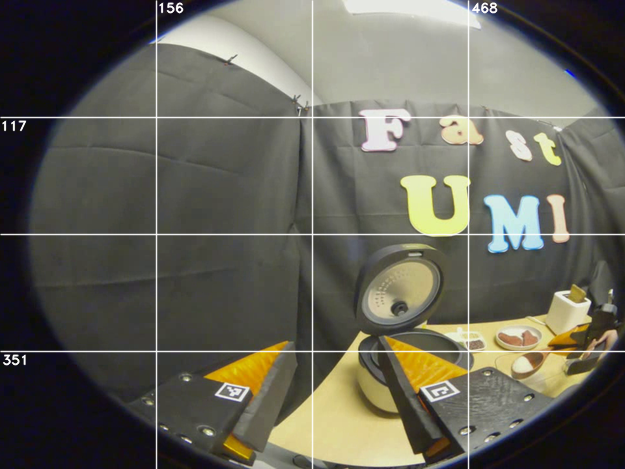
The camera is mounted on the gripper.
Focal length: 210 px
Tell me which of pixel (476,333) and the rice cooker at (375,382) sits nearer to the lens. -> the rice cooker at (375,382)
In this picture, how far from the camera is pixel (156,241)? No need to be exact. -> ~0.48 metres
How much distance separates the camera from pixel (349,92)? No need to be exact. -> ~2.39 metres
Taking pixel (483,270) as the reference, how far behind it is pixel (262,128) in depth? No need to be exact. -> ~0.19 metres
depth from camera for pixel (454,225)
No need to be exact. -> ~0.80 metres
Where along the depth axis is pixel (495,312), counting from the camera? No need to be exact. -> ~0.65 metres
